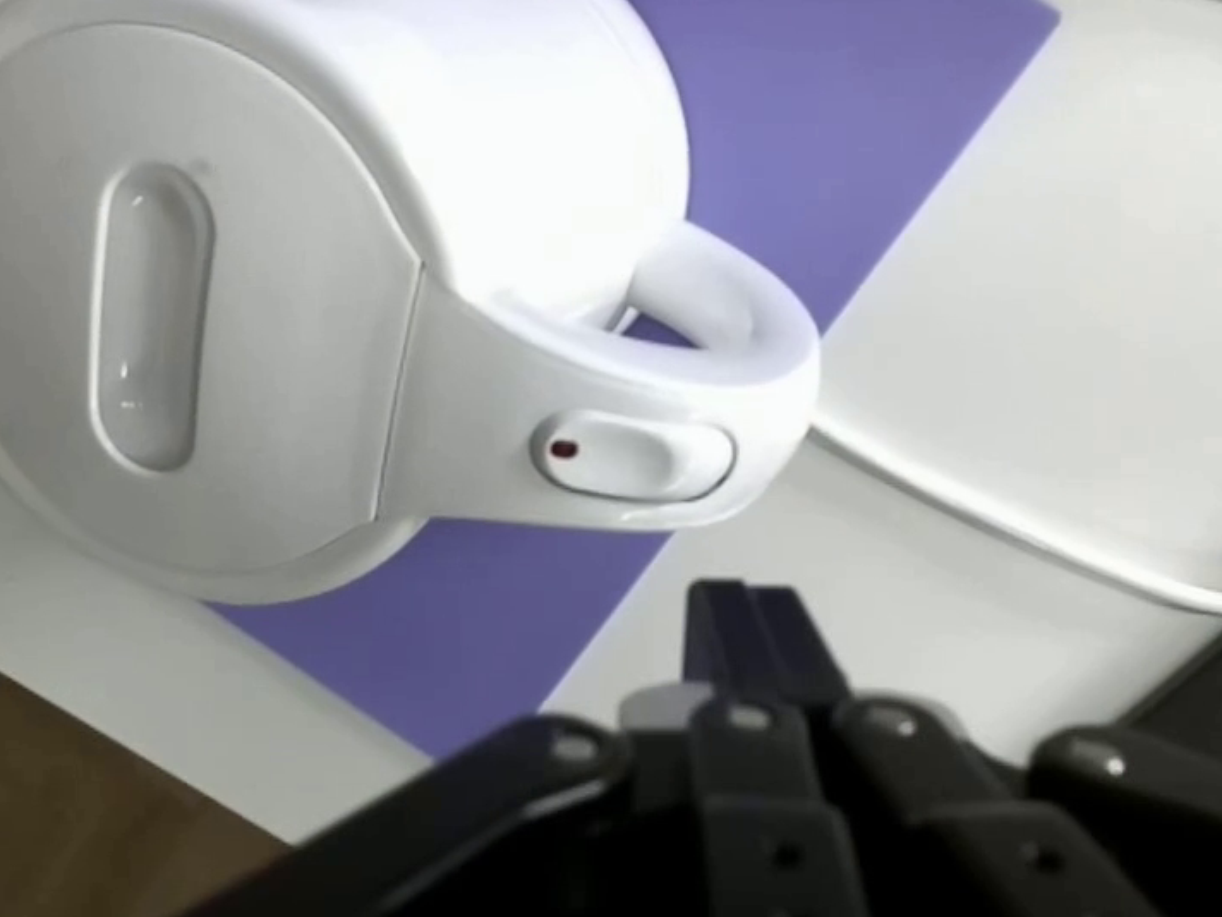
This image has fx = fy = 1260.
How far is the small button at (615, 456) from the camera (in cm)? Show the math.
Physical size ≈ 3.7 cm
Edge pixels: (533, 445), (728, 472)
Size in the image = sqrt((728 - 533)^2 + (472 - 445)^2) = 197 px
Depth = focal length * physical size / size in the image = 1260 * 3.7 / 197 = 23.7 cm
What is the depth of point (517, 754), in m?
0.12
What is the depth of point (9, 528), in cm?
50.9
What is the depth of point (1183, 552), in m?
0.37
